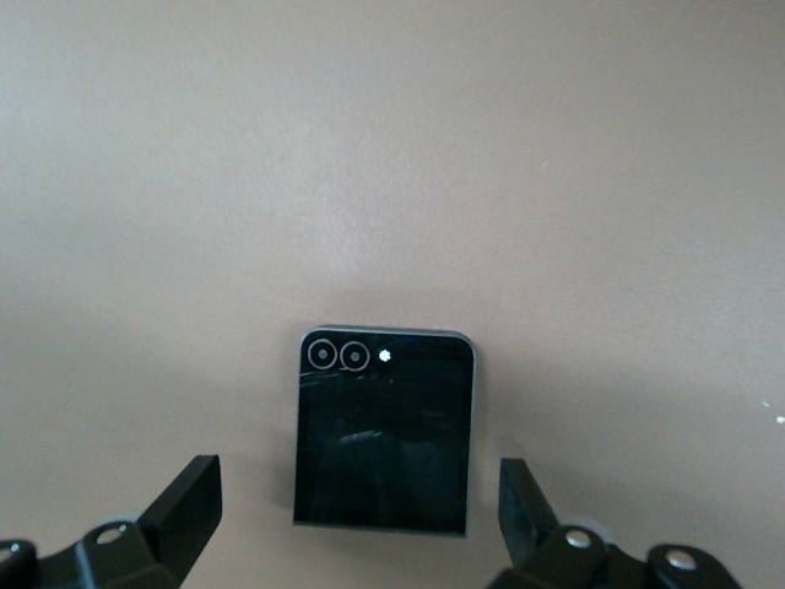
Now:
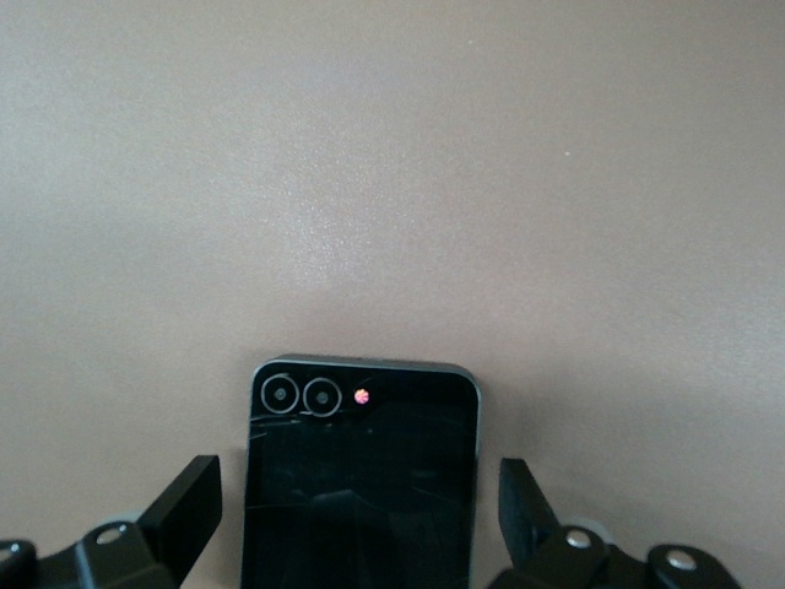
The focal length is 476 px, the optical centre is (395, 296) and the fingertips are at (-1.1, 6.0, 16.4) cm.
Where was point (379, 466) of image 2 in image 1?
[400, 410]
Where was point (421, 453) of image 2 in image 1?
[431, 401]
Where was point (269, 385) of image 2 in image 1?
[314, 348]
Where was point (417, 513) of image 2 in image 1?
[426, 442]
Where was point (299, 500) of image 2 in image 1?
[338, 436]
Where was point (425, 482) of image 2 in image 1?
[432, 420]
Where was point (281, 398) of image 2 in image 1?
[323, 357]
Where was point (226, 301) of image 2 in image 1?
[275, 284]
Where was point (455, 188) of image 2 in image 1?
[456, 192]
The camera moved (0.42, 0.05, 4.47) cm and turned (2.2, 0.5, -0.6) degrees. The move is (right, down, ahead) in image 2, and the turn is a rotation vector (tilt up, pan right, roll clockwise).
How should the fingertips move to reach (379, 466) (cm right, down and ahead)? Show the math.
In image 1: (400, 410)
Lens distortion: small
With the camera's turn undone = (400, 410) rotated by (-2.2, -0.5, 0.6) degrees = (395, 430)
Disparity in y = 430 - 466 = -36 px
Pixels from centre = 430 - 296 = 134 px
Depth = (focal length * move down - pixels from centre * move ahead) / disparity = (476 * 0.05 - 134 * 4.47) / (-36) = (23.8 - 598.98) / (-36) = -575.18 / (-36) = 16.0 cm
Right of the camera = (x - centre x) * depth / focal length = (379 - 395) * 16.0 / 476 = -0.5 cm
Down from the camera = (y - centre y) * depth / focal length = (466 - 296) * 16.0 / 476 = 5.7 cm
Offset = (right, down, depth) - fingertips = (-0.5, 5.7, 16.0) - (-1.1, 6.0, 16.4) = (0.6, -0.3, -0.4) cm
If I closed now, would that point be between the fingertips? yes
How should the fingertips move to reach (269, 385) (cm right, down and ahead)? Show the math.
In image 1: (314, 348)
Lens distortion: small
With the camera's turn undone = (314, 348) rotated by (-2.2, -0.5, 0.6) degrees = (309, 366)
Disparity in x = 309 - 269 = 40 px
Pixels from centre = 309 - 395 = -86 px
Depth = (focal length * move right - pixels from centre * move ahead) / disparity = (476 * 0.42 - (-86) * 4.47) / 40 = (199.92 - (-384.42)) / 40 = 584.34 / 40 = 14.6 cm
Right of the camera = (x - centre x) * depth / focal length = (269 - 395) * 14.6 / 476 = -3.9 cm
Down from the camera = (y - centre y) * depth / focal length = (385 - 296) * 14.6 / 476 = 2.7 cm
Offset = (right, down, depth) - fingertips = (-3.9, 2.7, 14.6) - (-1.1, 6.0, 16.4) = (-2.8, -3.3, -1.8) cm
If I closed now, would that point be between the fingertips? no
